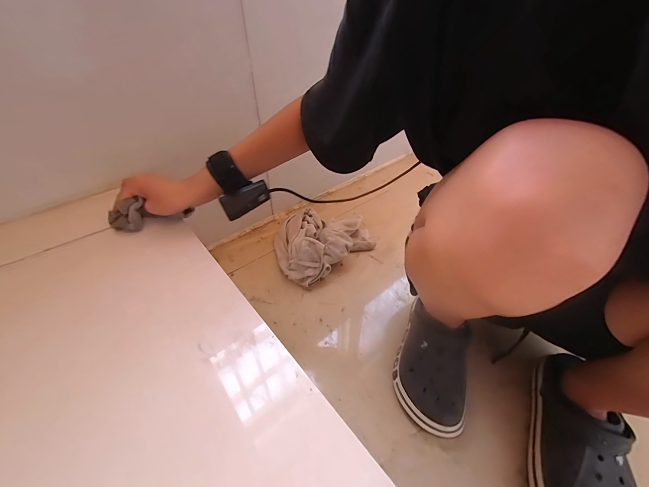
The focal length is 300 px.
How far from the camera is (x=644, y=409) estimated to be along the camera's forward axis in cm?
30.5

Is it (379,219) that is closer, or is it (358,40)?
(358,40)

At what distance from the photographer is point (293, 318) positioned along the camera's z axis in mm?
596

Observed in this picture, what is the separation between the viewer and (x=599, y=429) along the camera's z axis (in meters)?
0.377

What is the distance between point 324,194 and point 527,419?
72.1 cm

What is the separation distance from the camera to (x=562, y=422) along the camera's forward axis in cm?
40.6

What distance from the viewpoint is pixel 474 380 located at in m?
0.517

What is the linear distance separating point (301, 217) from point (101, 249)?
439 mm

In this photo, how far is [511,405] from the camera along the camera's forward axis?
1.574 feet

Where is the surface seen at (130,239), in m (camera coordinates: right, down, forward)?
(-0.282, -0.006, 0.436)

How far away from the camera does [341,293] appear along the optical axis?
2.110ft

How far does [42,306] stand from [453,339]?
0.575 metres

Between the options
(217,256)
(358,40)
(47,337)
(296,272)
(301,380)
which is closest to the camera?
(358,40)

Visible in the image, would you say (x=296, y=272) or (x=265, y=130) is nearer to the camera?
(x=265, y=130)

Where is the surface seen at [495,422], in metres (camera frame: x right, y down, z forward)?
(0.266, 0.279, 0.468)

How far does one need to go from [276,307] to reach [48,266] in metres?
0.358

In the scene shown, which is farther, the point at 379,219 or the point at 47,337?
the point at 379,219

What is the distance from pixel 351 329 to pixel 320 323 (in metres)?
0.061

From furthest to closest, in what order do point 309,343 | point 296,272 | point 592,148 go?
point 296,272 > point 309,343 > point 592,148

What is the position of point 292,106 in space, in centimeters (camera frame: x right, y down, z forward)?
(-4.4, -19.0, 41.7)

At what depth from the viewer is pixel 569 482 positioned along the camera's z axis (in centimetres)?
35.6

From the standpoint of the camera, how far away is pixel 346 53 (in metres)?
0.265

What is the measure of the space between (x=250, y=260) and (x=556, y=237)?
649 mm
